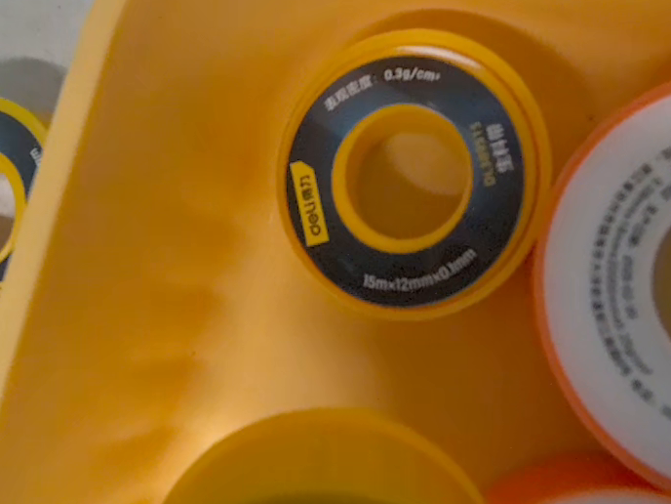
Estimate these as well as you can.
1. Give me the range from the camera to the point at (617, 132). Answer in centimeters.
roughly 11.9 centimeters
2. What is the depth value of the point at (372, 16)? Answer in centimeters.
roughly 13.7 centimeters
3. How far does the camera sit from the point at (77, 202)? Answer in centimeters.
roughly 10.1 centimeters
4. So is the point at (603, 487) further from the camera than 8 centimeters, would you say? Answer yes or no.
yes
